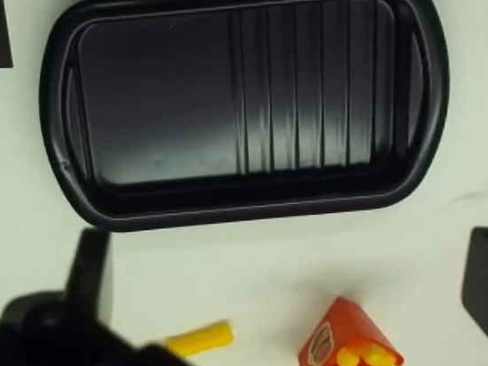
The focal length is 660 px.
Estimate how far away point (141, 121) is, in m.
0.45
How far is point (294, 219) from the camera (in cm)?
47.5
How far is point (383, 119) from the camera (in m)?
0.45
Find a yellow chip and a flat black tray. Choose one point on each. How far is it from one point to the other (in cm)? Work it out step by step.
Yellow chip: pixel (200, 339), depth ≈ 50.2 cm
Flat black tray: pixel (239, 100), depth ≈ 44.3 cm
Gap across the image ≈ 17.8 cm
Depth gap = 50.2 − 44.3 = 5.9 cm
Distance = √(gap across the image² + depth gap²) = √(17.8² + 5.9²) = 18.8 cm
